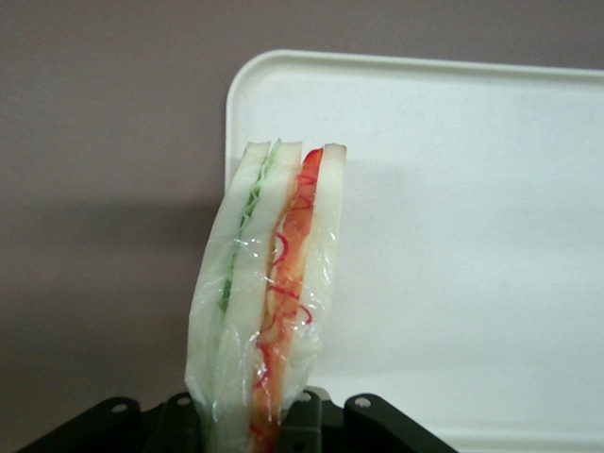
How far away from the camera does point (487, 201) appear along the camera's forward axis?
0.24m

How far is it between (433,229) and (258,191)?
14.5 centimetres

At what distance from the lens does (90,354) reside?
25.7 cm

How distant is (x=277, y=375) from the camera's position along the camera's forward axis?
0.371 ft

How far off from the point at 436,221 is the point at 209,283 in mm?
170

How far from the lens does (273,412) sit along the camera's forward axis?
0.11 meters

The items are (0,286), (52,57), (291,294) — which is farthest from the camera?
(0,286)

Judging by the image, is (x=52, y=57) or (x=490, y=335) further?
(x=490, y=335)

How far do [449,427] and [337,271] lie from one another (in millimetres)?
149

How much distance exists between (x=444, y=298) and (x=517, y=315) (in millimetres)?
56

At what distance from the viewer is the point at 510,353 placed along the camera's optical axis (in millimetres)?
262

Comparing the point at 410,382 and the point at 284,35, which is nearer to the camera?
the point at 284,35

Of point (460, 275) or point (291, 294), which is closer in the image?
point (291, 294)

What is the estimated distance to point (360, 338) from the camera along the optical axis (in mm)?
257

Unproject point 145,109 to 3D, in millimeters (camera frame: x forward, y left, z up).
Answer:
(230, 100, 77)

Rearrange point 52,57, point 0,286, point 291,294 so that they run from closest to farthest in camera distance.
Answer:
1. point 291,294
2. point 52,57
3. point 0,286

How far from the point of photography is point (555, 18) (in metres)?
0.23

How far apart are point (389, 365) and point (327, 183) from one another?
17.0 centimetres

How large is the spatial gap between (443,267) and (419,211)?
0.140ft

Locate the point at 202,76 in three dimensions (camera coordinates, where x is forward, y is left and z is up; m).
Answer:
(0.227, 0.064, 0.096)

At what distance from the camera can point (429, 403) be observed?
267 mm

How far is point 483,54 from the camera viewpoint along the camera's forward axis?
0.750 ft

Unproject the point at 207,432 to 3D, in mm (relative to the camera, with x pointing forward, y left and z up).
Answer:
(110, 30, -61)
